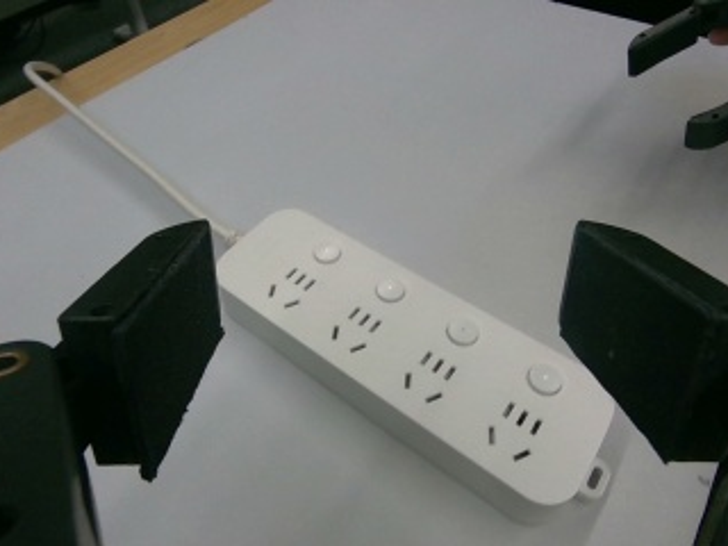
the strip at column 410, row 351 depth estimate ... 23.3 centimetres
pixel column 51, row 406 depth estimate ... 6.0 centimetres
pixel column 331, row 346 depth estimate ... 23.6 centimetres
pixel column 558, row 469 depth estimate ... 19.9 centimetres
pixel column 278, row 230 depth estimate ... 28.2 centimetres
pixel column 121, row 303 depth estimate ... 7.4 centimetres
